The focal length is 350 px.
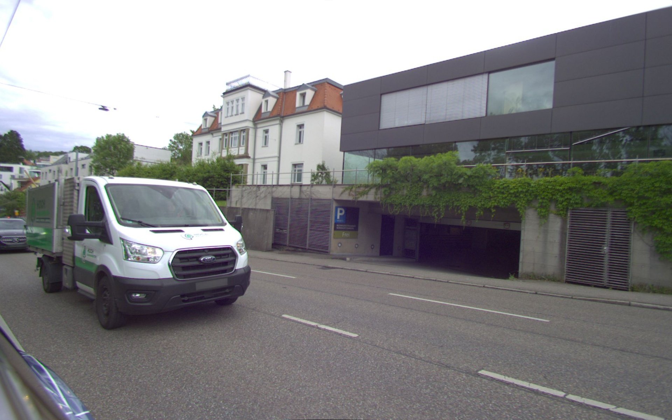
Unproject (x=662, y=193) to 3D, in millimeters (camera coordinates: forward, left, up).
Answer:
(9000, -8545, 395)

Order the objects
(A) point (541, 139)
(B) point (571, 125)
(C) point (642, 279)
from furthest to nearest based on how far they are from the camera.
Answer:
(A) point (541, 139)
(B) point (571, 125)
(C) point (642, 279)

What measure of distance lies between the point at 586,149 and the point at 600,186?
7.49m

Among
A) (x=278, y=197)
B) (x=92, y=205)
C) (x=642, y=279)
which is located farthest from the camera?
(x=278, y=197)

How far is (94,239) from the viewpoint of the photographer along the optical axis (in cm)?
525

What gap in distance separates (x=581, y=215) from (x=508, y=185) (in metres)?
3.12

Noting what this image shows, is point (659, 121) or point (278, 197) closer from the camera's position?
point (659, 121)

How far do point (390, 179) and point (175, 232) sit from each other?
1006 cm

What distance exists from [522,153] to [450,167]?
7.37 metres

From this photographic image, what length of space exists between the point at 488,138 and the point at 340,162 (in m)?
15.4

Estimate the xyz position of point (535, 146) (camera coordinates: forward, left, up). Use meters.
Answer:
(15.49, -9.07, 2.67)

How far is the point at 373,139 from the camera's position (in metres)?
21.1

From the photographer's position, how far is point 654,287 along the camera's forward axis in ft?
29.8

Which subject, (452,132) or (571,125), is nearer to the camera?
(571,125)

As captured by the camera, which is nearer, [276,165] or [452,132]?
[452,132]

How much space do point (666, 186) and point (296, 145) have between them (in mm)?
24668

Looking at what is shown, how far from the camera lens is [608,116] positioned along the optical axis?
45.1 ft

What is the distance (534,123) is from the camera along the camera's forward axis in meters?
15.5

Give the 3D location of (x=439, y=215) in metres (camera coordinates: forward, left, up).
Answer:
(15.41, -4.81, -0.27)

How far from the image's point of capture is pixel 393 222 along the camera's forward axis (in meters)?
19.4

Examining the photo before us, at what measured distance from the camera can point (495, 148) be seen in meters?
18.4

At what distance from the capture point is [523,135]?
1592 centimetres

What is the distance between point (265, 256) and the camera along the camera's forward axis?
53.7 feet
